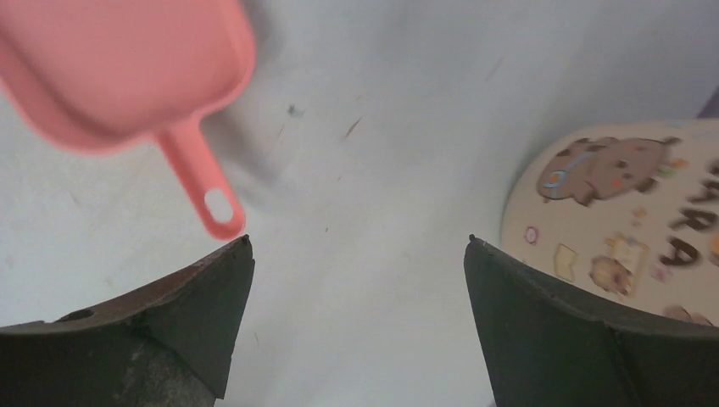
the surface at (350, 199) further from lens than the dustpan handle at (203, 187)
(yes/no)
yes

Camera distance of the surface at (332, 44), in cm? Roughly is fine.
27 cm

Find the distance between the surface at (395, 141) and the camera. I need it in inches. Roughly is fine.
12 in

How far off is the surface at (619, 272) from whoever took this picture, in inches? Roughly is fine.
9 in

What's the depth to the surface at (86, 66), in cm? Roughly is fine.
23 cm

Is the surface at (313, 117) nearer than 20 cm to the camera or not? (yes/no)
no

